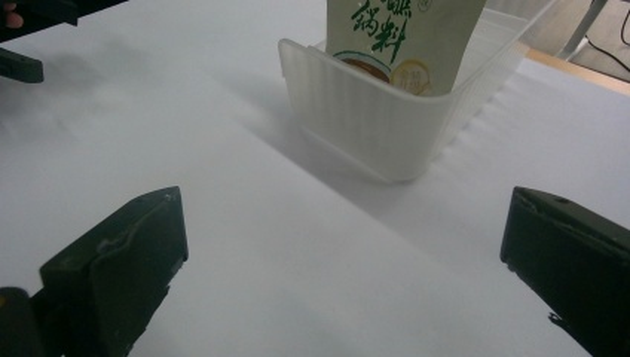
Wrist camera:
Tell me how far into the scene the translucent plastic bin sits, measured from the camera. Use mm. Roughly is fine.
208
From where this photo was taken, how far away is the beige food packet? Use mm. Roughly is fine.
212
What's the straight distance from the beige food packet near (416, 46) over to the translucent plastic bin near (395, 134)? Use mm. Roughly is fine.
61
